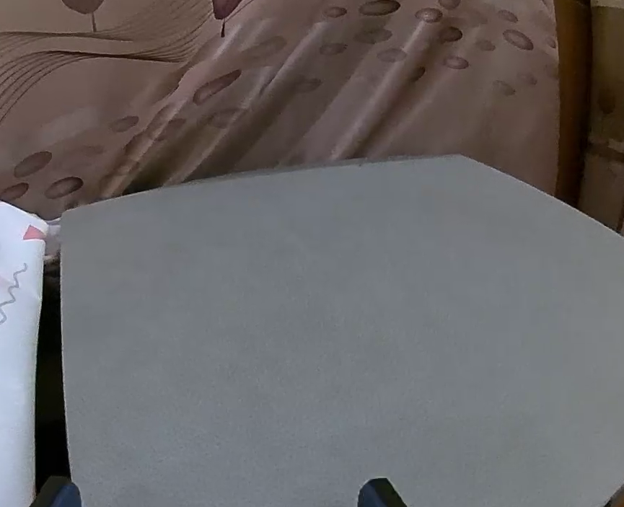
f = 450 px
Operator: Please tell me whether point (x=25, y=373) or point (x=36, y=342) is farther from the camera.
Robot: Of point (x=25, y=373) and point (x=36, y=342), the one with the larger depth is point (x=36, y=342).
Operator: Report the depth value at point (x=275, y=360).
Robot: Point (x=275, y=360) has a depth from the camera of 18 cm.
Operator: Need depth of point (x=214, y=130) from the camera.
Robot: From the look of it, point (x=214, y=130) is 41 cm from the camera.
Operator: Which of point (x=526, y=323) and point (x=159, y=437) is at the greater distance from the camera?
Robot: Depth comparison of point (x=526, y=323) and point (x=159, y=437): the farther is point (x=526, y=323).
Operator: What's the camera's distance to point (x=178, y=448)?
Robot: The image puts point (x=178, y=448) at a depth of 14 cm.
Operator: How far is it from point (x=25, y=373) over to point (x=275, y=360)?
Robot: As the crow flies, point (x=25, y=373) to point (x=275, y=360) is 12 cm.
